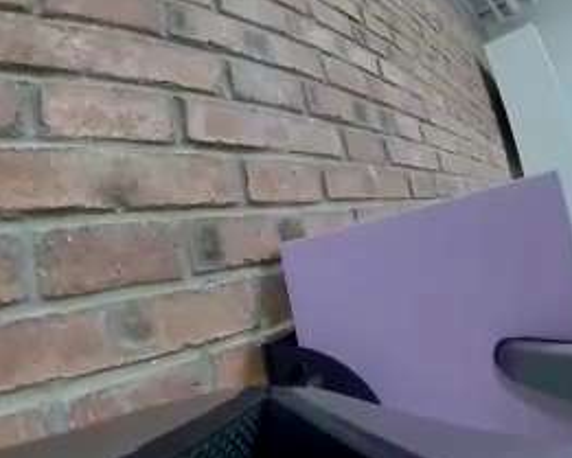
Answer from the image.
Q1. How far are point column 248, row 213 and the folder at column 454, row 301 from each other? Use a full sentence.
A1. A straight line from point column 248, row 213 to the folder at column 454, row 301 would be 7.8 in long.

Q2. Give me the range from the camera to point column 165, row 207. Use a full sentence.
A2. Looking through the camera, point column 165, row 207 is about 10.4 in away.

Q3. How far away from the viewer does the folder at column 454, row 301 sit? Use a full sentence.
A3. In this image, the depth of the folder at column 454, row 301 is roughly 8.6 in.

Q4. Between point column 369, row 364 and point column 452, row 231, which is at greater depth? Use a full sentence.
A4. Between point column 369, row 364 and point column 452, row 231, the greater distance from the camera belongs to point column 369, row 364.

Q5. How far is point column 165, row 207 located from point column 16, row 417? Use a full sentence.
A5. A string stretched from point column 165, row 207 to point column 16, row 417 would measure 7.5 in.

